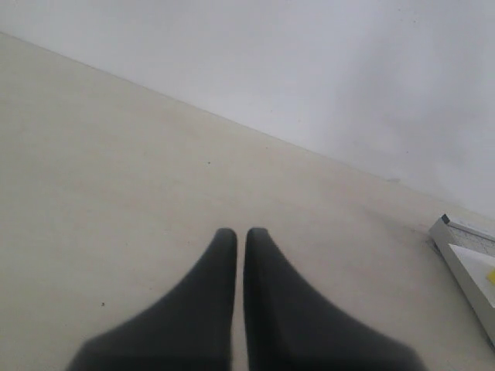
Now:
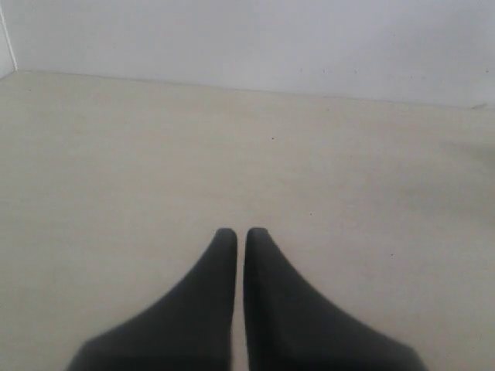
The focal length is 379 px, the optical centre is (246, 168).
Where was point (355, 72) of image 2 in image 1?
[298, 121]
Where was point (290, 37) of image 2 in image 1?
[249, 72]
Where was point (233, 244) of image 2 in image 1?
on the gripper
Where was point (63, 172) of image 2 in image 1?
out of view
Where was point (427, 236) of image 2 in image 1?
[325, 291]
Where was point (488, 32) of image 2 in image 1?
[415, 120]
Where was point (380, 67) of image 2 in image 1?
[321, 123]
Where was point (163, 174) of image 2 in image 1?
[88, 172]
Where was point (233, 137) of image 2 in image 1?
[170, 151]
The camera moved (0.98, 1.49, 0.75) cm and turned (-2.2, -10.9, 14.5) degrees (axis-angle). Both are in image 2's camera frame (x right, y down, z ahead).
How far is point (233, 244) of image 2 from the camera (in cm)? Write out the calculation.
Match in image 1: it moves with the camera, so can't triangulate
Estimated depth ≈ 10.4 cm
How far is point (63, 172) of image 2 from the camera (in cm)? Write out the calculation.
Match in image 1: out of view, so can't triangulate
Estimated depth ≈ 45.6 cm
